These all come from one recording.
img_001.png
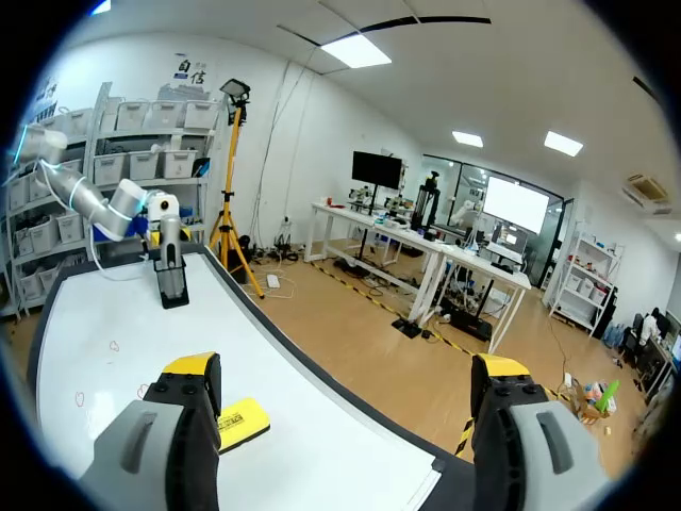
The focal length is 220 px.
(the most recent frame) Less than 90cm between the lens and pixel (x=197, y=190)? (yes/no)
no
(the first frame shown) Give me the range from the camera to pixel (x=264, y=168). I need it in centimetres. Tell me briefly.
Estimated at 246cm.
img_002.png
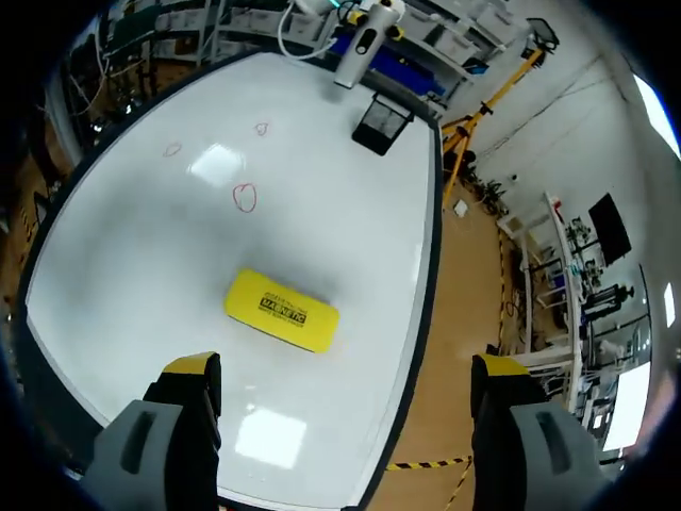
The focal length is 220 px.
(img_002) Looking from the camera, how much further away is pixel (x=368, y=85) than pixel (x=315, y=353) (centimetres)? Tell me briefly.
Looks like 30cm.
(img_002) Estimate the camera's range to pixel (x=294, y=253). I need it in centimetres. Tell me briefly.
Close to 25cm.
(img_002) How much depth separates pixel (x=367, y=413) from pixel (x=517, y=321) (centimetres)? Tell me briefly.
148cm behind.
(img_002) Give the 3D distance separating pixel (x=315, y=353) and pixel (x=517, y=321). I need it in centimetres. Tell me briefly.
233cm
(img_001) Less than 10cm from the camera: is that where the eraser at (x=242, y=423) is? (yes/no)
no
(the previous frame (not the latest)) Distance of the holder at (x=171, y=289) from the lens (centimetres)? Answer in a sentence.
Its depth is about 39cm.
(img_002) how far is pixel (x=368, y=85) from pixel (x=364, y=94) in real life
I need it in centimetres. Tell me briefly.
8cm or so.
